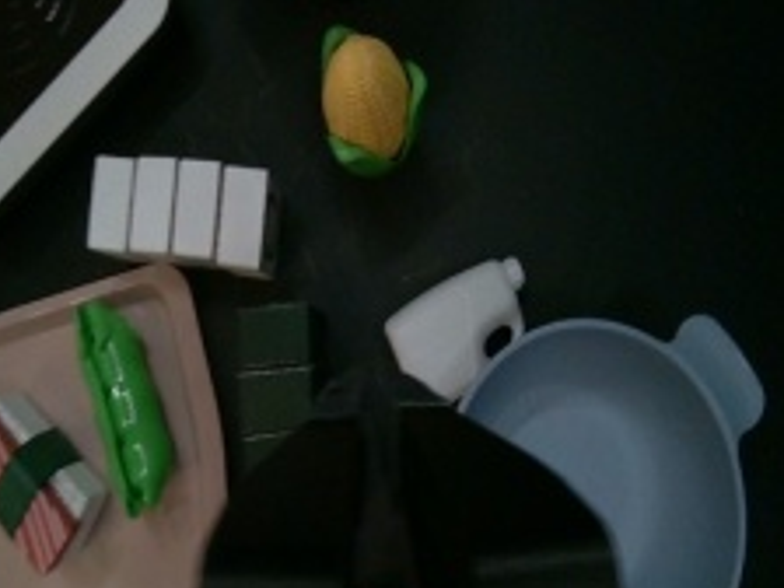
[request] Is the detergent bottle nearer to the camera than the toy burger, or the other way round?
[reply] Comparing the toy burger and the detergent bottle, the smaller distance from the camera belongs to the toy burger.
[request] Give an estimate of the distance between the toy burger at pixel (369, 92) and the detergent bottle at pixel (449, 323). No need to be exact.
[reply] The segment joining the toy burger and the detergent bottle has a length of 3 inches.
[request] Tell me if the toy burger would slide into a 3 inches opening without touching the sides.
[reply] yep
